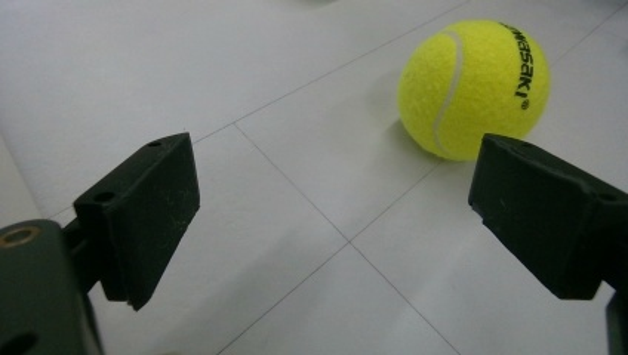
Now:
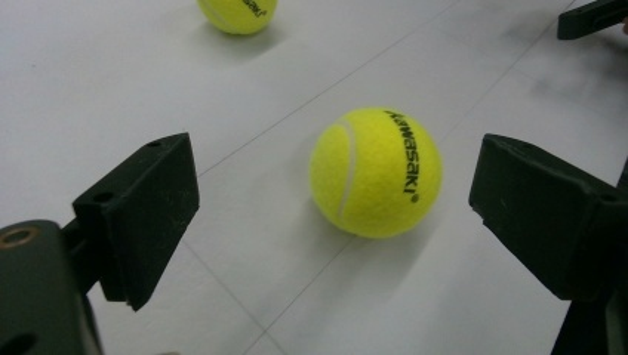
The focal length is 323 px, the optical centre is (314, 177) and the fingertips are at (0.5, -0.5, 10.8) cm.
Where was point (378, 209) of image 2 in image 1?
[485, 113]
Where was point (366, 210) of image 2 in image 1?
[471, 115]
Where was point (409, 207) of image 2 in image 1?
[518, 115]
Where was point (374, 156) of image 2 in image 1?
[485, 55]
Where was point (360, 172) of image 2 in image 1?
[469, 71]
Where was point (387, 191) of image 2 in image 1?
[497, 92]
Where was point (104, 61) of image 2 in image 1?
out of view
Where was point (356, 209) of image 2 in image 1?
[459, 113]
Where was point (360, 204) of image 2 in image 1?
[465, 108]
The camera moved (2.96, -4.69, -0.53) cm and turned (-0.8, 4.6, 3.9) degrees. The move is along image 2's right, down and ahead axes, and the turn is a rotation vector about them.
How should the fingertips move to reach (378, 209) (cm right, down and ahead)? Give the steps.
Match in image 1: (485, 113)
Lens distortion: small
Without the rotation = (485, 113) rotated by (0.8, -4.6, -3.9) degrees = (449, 101)
Parallax in y = 101 − 209 = -108 px
Pixels from centre = 101 − 177 = -76 px
Depth = (focal length × move down − pixels from centre × move ahead) / parallax = (323 × (-4.69) − (-76) × (-0.53)) / (-108) = (-1514.87 − 40.28) / (-108) = -1555.15 / (-108) = 14.4 cm
Right of the camera = (x − centre x) × depth / focal length = (378 − 314) × 14.4 / 323 = 2.9 cm
Down from the camera = (y − centre y) × depth / focal length = (209 − 177) × 14.4 / 323 = 1.4 cm
Offset = (right, down, depth) − fingertips = (2.9, 1.4, 14.4) − (0.5, -0.5, 10.8) = (2.4, 1.9, 3.6) cm
Between the fingers? no
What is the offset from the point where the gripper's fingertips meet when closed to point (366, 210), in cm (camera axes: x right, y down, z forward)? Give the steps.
Match in image 1: (471, 115)
Lens distortion: small
Without the rotation = (471, 115) rotated by (0.8, -4.6, -3.9) degrees = (436, 103)
Parallax in y = 103 − 210 = -107 px
Pixels from centre = 103 − 177 = -74 px
Depth = (focal length × move down − pixels from centre × move ahead) / parallax = (323 × (-4.69) − (-74) × (-0.53)) / (-107) = (-1514.87 − 39.22) / (-107) = -1554.09 / (-107) = 14.5 cm
Right of the camera = (x − centre x) × depth / focal length = (366 − 314) × 14.5 / 323 = 2.3 cm
Down from the camera = (y − centre y) × depth / focal length = (210 − 177) × 14.5 / 323 = 1.5 cm
Offset = (right, down, depth) − fingertips = (2.3, 1.5, 14.5) − (0.5, -0.5, 10.8) = (1.8, 2.0, 3.7) cm
Between the fingers? no
